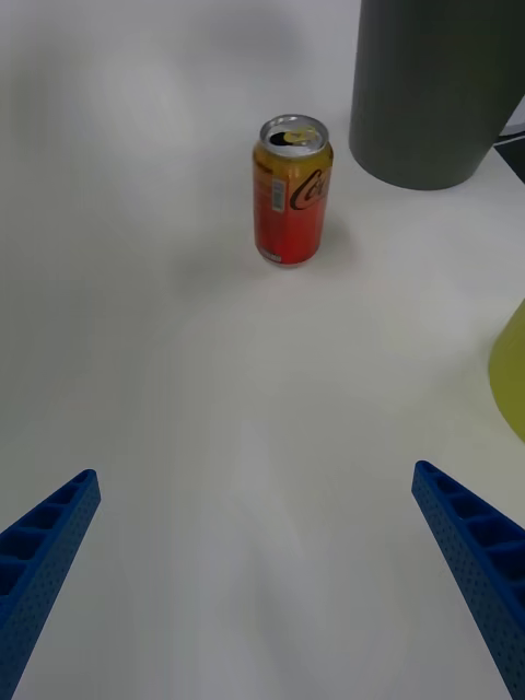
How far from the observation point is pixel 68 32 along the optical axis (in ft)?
2.07

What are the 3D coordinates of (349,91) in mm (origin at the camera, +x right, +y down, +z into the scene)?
(125, -358, 581)

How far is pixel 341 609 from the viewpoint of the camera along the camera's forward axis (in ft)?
0.92

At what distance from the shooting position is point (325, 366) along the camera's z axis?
36.9 cm

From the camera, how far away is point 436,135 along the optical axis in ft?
1.38

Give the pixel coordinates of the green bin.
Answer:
(512, 372)

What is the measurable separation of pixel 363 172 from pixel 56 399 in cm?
40.8

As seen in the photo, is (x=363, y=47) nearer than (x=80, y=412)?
No

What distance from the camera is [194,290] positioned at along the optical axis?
0.41 m

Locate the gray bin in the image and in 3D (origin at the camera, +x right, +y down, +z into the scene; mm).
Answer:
[439,89], at (162, -236, 380)

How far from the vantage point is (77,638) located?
0.26 m

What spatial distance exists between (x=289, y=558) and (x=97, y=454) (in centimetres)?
15.9

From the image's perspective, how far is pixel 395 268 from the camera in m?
0.42

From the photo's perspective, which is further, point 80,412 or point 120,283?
point 120,283

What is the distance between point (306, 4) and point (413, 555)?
0.83 m

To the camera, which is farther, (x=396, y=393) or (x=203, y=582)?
(x=396, y=393)

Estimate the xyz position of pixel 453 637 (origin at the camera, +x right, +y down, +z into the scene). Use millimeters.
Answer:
(125, 182, 272)

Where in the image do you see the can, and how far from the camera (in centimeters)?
[293, 190], 34.0 centimeters

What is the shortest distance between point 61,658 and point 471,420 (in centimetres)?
33.1

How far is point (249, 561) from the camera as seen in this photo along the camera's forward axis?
293 mm
